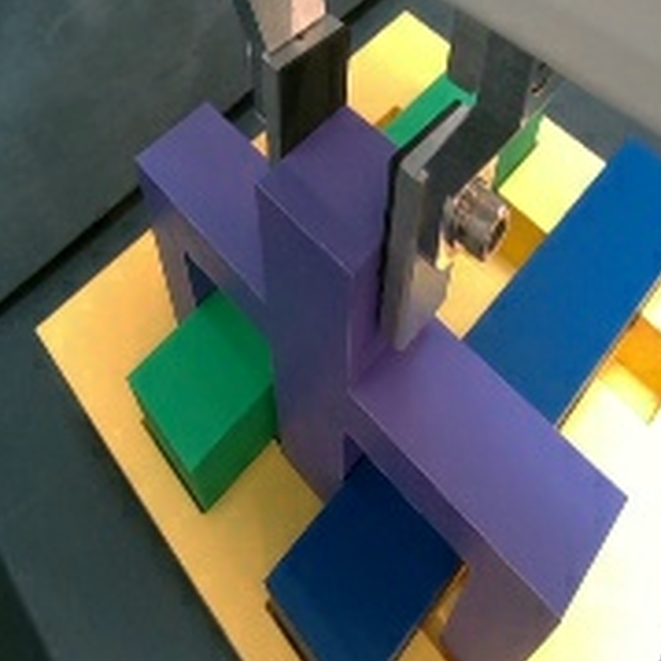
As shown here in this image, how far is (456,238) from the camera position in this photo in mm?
116

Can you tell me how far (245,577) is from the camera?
0.632ft

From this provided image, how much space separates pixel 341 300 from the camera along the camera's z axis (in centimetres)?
12.8

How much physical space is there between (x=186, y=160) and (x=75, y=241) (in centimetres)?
17.3

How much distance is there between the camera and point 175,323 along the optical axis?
0.238 meters

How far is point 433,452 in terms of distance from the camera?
5.50 inches

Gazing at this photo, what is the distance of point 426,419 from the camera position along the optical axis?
0.473ft

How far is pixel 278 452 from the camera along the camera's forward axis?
0.212 metres

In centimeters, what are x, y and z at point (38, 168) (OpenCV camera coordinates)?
(-15.7, -6.5, 30.9)

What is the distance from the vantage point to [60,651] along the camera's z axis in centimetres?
23.1

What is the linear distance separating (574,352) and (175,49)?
0.857 ft

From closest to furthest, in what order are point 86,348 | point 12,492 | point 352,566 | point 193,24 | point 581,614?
point 352,566 → point 581,614 → point 86,348 → point 12,492 → point 193,24

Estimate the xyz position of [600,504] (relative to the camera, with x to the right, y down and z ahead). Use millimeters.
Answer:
(63, 30, 134)

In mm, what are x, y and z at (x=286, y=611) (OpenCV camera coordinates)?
(-13, 60, 161)

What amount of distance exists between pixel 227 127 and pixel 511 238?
145 millimetres

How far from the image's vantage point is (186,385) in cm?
19.3

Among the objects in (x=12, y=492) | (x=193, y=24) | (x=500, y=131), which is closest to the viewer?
(x=500, y=131)

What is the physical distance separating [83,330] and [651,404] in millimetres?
241

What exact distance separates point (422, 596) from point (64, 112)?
0.890 ft

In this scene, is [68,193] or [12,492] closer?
[12,492]

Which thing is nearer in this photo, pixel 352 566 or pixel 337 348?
pixel 337 348

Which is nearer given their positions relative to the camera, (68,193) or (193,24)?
(68,193)

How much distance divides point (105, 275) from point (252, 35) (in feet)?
0.487
